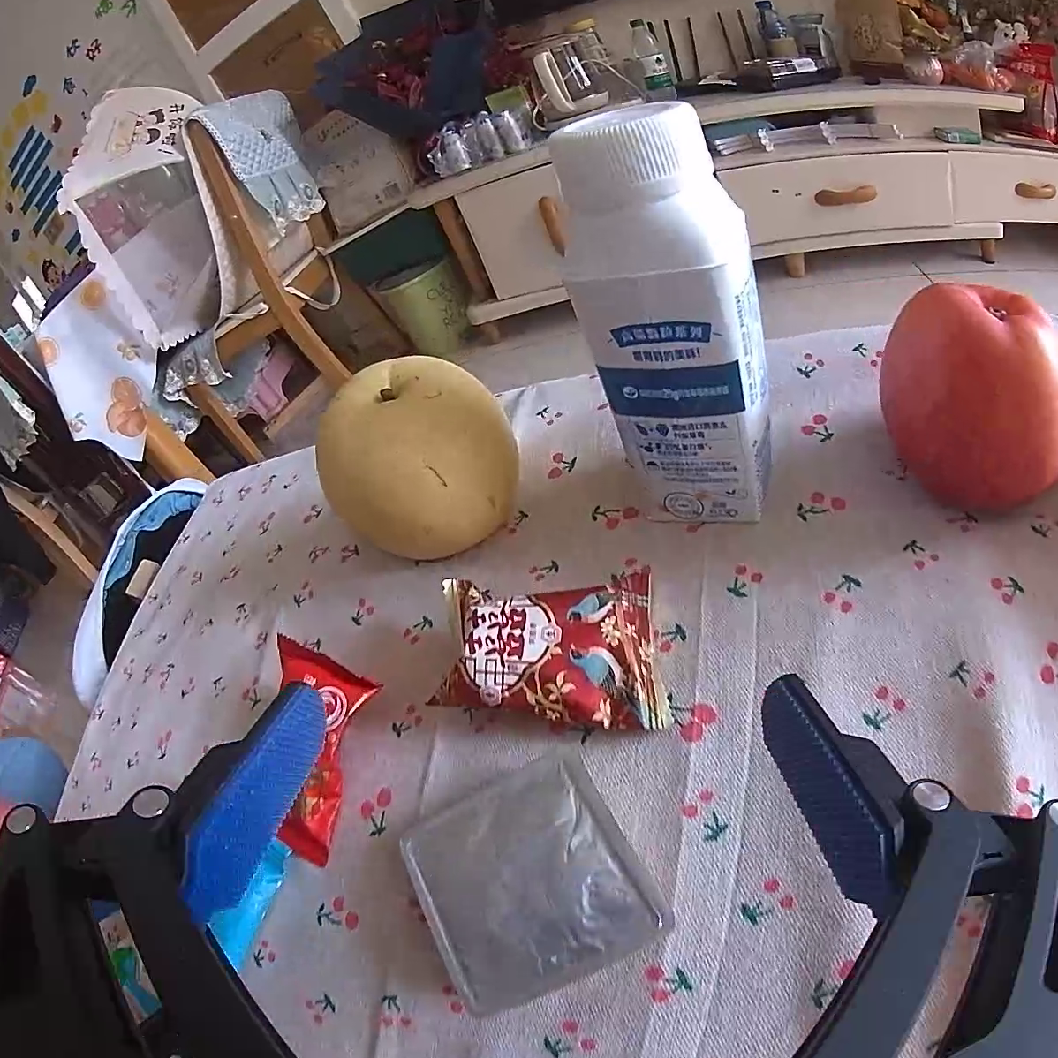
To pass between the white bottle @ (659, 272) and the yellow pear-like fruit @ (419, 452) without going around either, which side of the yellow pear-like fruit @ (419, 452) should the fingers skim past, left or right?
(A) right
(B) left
A
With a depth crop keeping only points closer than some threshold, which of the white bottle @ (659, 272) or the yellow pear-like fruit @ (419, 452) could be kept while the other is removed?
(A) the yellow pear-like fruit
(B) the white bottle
B
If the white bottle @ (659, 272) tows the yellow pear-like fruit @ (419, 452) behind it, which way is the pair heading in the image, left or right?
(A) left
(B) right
B
